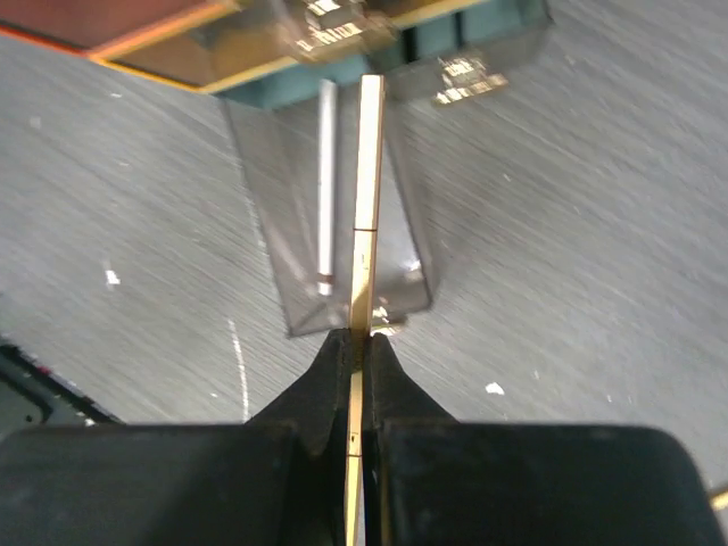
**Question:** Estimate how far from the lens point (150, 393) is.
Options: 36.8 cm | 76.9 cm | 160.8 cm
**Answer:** 36.8 cm

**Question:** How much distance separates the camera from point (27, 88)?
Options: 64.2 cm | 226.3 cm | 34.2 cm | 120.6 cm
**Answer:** 34.2 cm

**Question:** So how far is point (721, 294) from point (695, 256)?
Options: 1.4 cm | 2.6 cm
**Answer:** 2.6 cm

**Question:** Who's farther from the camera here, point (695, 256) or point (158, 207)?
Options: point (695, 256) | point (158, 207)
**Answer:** point (158, 207)

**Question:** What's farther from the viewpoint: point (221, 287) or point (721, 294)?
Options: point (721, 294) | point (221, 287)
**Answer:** point (221, 287)

